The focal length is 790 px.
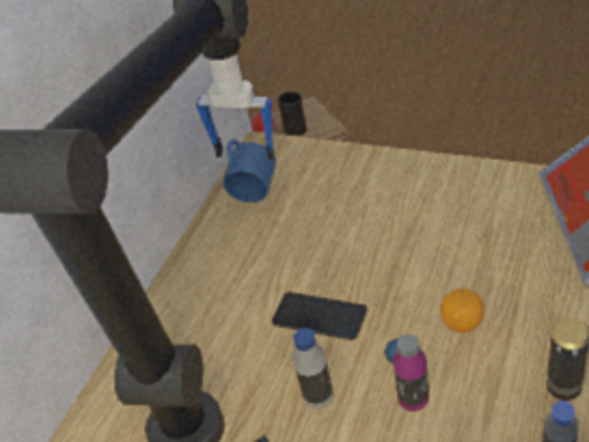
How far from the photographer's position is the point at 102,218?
86.1 centimetres

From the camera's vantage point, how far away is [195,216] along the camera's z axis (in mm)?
1530

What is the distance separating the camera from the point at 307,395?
3.782 ft

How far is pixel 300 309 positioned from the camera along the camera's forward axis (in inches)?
51.48

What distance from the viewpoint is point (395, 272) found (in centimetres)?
134.1

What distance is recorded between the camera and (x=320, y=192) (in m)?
1.522

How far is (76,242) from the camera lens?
845 millimetres

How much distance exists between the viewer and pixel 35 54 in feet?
3.553

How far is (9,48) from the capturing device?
1040 millimetres
